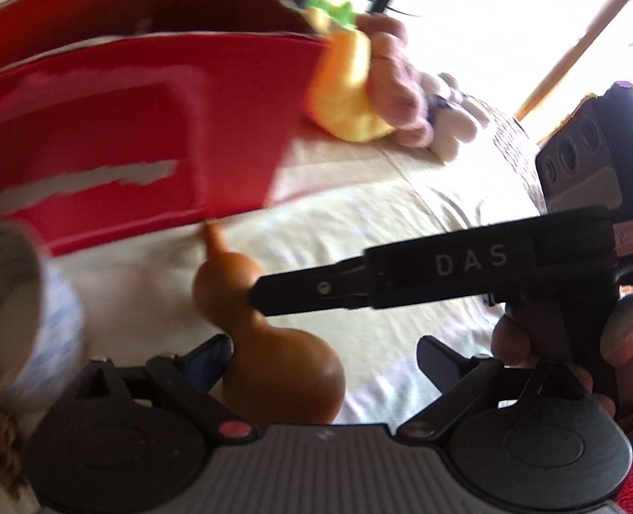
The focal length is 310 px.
<question>Depth reading at the spot at pixel (200, 330) in cm? Use a full sentence.</question>
<answer>Measured from the camera, the spot at pixel (200, 330) is 16.6 cm away.</answer>
<question>Find the real distance, not the image one, between the spot at pixel (200, 330) and the spot at pixel (330, 145). Give it in cm. Use a full sentence.</question>
<answer>Between the spot at pixel (200, 330) and the spot at pixel (330, 145), the distance is 20.2 cm.</answer>
<question>distance camera the spot at pixel (248, 367)
Give it in cm. Use a full sentence.</question>
<answer>In this image, the depth of the spot at pixel (248, 367) is roughly 11.8 cm.</answer>
<question>Report the depth value at the spot at pixel (330, 145). Give it in cm. Use a full sentence.</question>
<answer>The distance from the camera to the spot at pixel (330, 145) is 28.0 cm.</answer>
<question>Find the distance between the spot at pixel (451, 380) and the camera. Give it in cm. Use a full sentence.</question>
<answer>Looking through the camera, the spot at pixel (451, 380) is about 10.3 cm away.</answer>
